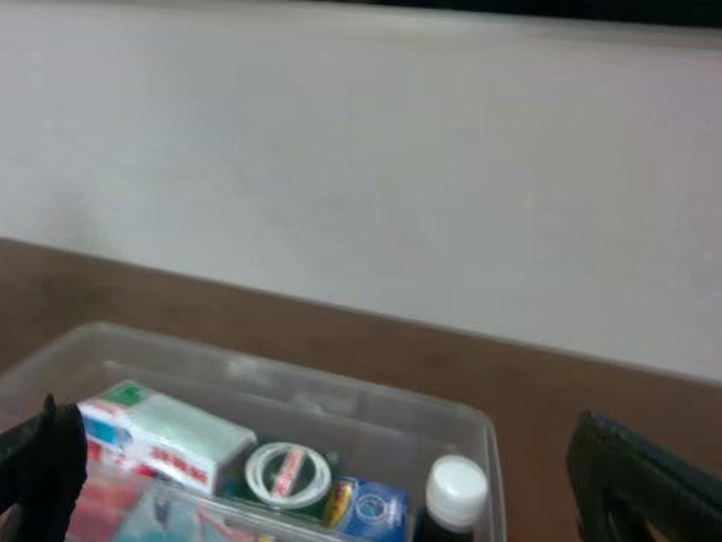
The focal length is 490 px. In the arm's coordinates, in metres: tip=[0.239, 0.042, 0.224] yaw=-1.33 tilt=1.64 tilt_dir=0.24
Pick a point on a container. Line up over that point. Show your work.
Container: pixel (393, 428)
Spot straight below the gripper: below the picture
Error right in the picture ≈ 0.056 m
Error up in the picture ≈ 0.215 m
Picture right, in the arm's axes = (cos(yaw), sin(yaw)) = (cos(-1.33), sin(-1.33)) = (0.238, -0.971)
Picture up, in the arm's axes = (-sin(yaw), cos(yaw)) = (0.971, 0.238)
Move = error right · picture right + error up · picture up = 0.056 · (0.238, -0.971) + 0.215 · (0.971, 0.238) = (0.222, -0.003) m
Goal = tip + move = (0.239, 0.042) + (0.222, -0.003) = (0.461, 0.039) m
Distance to move = √(0.222² + (-0.003)²) = 0.222 m
Already lined up (within 0.02 m)? 0.222 ≥ 0.02, so no
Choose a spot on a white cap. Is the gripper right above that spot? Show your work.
White cap: pixel (456, 494)
Spot straight below the gripper: below the picture
Error right in the picture ≈ 0.072 m
Error up in the picture ≈ 0.115 m
Picture right, in the arm's axes = (cos(yaw), sin(yaw)) = (cos(-1.33), sin(-1.33)) = (0.238, -0.971)
Picture up, in the arm's axes = (-sin(yaw), cos(yaw)) = (0.971, 0.238)
Move = error right · picture right + error up · picture up = 0.072 · (0.238, -0.971) + 0.115 · (0.971, 0.238) = (0.129, -0.043) m
Goal = tip + move = (0.239, 0.042) + (0.129, -0.043) = (0.368, -0.001) m
Distance to move = √(0.129² + (-0.043)²) = 0.136 m
Lined up (within 0.02 m)? 0.136 ≥ 0.02, so no
